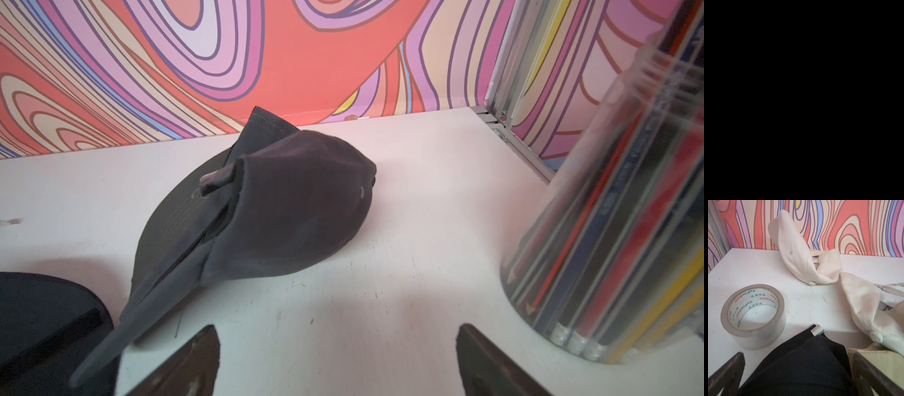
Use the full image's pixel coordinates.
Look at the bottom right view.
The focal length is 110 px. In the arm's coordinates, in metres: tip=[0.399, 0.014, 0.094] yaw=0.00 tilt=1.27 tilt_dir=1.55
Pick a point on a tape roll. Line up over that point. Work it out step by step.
Tape roll: at (752, 315)
Where the gripper would land: (793, 380)
Gap right in the picture ≈ -0.080 m
Gap up in the picture ≈ 0.096 m
Picture right, in the arm's axes = (cos(yaw), sin(yaw)) = (cos(0.00), sin(0.00)) = (1.000, 0.000)
Picture up, in the arm's axes = (-sin(yaw), cos(yaw)) = (0.000, 1.000)
Move = gap right × picture right + gap up × picture up = -0.080 × (1.000, 0.000) + 0.096 × (0.000, 1.000) = (-0.080, 0.096) m
New position = tip + move = (0.399, 0.014) + (-0.080, 0.096) = (0.319, 0.110) m
Distance to move = √((-0.080)² + 0.096²) = 0.125 m
Lined up already (within 0.02 m)? 0.125 ≥ 0.02, so no
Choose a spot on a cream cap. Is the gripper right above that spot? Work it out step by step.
Cream cap: at (797, 251)
Where the gripper would land: (793, 380)
Gap right in the picture ≈ 0.002 m
Gap up in the picture ≈ 0.169 m
Picture right, in the arm's axes = (cos(yaw), sin(yaw)) = (cos(0.00), sin(0.00)) = (1.000, 0.000)
Picture up, in the arm's axes = (-sin(yaw), cos(yaw)) = (0.000, 1.000)
Move = gap right × picture right + gap up × picture up = 0.002 × (1.000, 0.000) + 0.169 × (0.000, 1.000) = (0.002, 0.169) m
New position = tip + move = (0.399, 0.014) + (0.002, 0.169) = (0.401, 0.183) m
Distance to move = √(0.002² + 0.169²) = 0.169 m
Lined up (within 0.02 m)? 0.169 ≥ 0.02, so no
